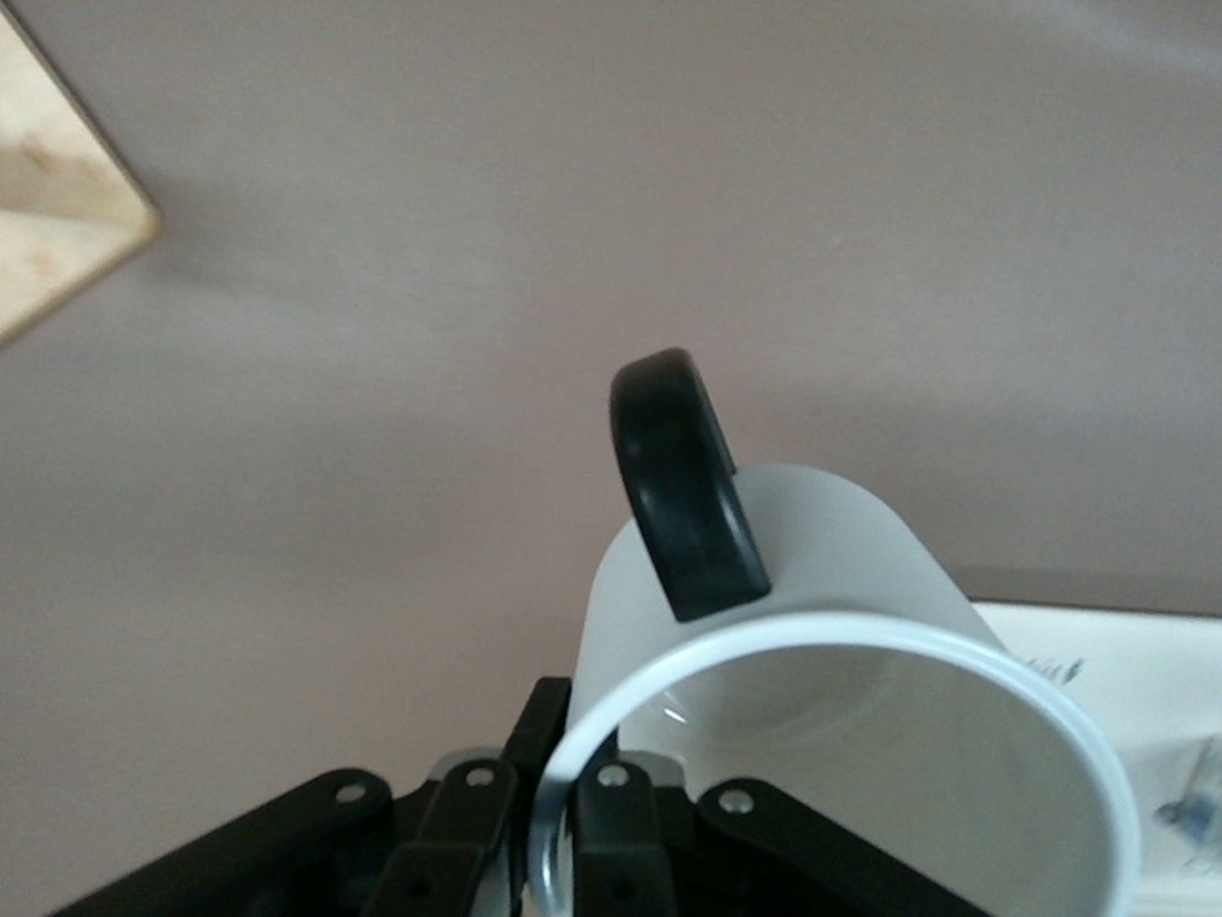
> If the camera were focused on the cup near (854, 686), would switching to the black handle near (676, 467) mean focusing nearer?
yes
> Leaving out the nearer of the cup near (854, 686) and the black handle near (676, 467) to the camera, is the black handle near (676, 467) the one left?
no
